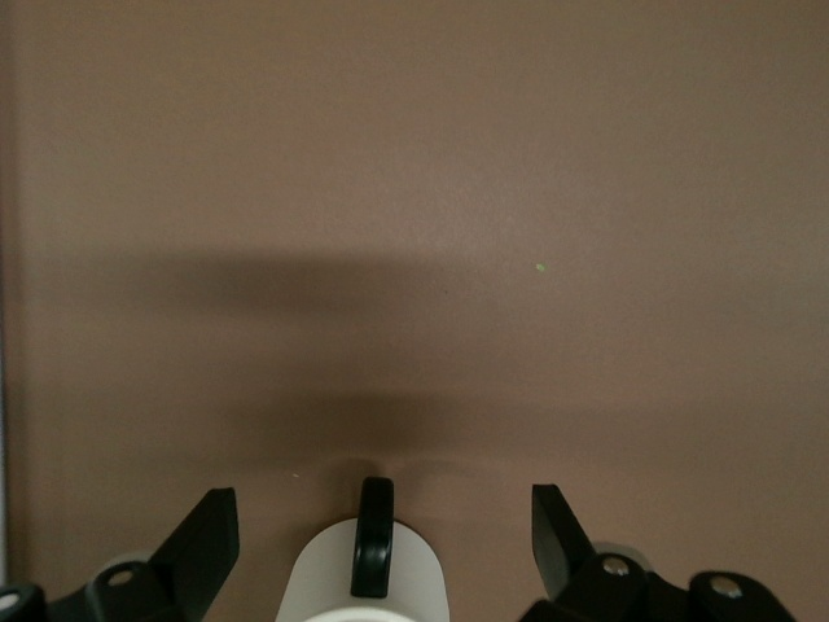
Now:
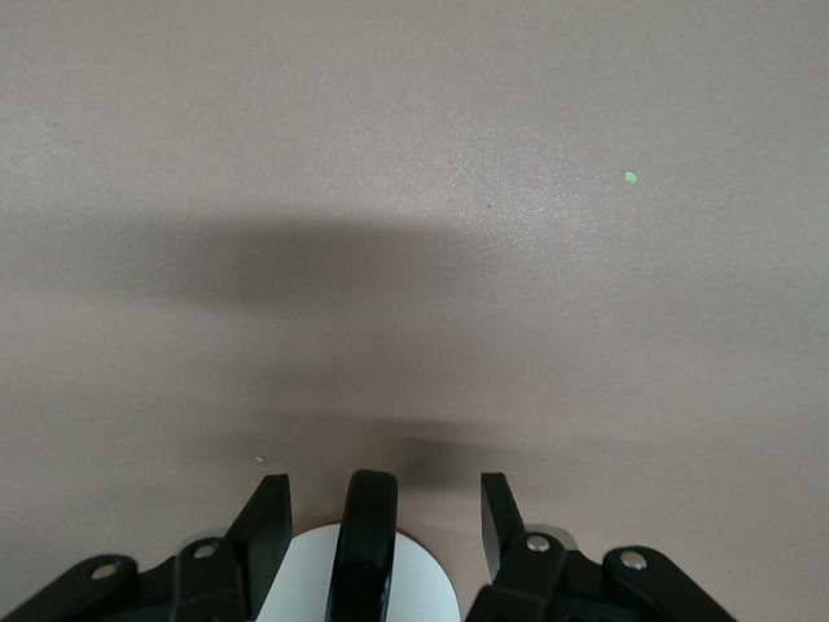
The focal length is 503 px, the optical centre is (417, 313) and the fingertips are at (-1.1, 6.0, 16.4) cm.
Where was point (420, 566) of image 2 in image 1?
[412, 547]
